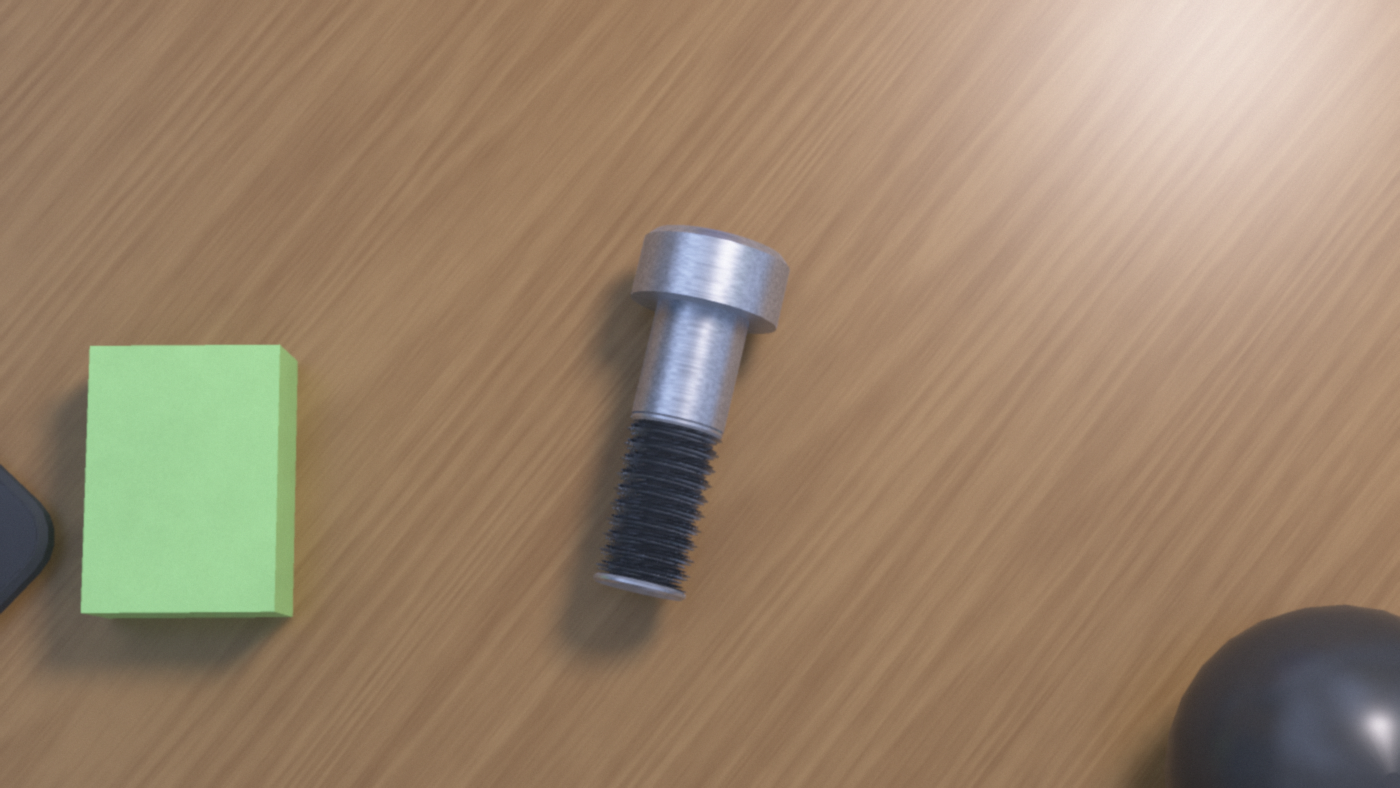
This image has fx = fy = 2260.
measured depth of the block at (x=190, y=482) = 45.6 cm
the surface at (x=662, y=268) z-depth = 45.6 cm
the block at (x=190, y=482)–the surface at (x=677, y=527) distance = 9.9 cm
